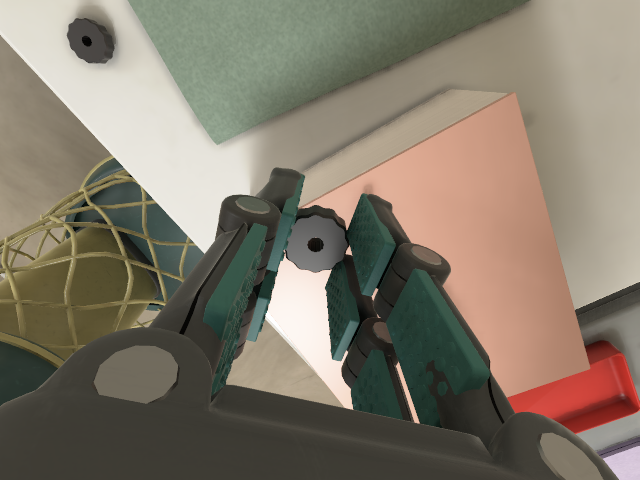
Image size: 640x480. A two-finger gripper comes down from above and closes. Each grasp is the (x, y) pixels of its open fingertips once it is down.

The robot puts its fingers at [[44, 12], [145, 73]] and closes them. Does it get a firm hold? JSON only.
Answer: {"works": true}

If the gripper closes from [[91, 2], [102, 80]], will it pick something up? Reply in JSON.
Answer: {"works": true}

